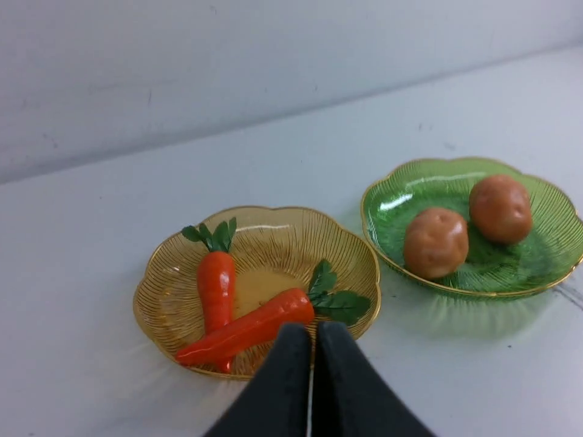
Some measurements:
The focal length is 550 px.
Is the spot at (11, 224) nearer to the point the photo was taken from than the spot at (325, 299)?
no

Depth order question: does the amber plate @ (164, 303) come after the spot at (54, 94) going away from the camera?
no

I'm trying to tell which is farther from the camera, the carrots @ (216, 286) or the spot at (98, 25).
The spot at (98, 25) is deeper.

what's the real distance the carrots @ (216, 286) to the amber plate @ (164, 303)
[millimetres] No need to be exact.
I'd say 61 millimetres.

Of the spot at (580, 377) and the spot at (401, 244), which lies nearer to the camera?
It looks like the spot at (580, 377) is nearer.

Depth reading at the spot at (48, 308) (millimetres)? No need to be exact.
I'd say 586 millimetres.

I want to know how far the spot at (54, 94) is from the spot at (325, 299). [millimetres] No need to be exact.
Around 470 millimetres, point to point.

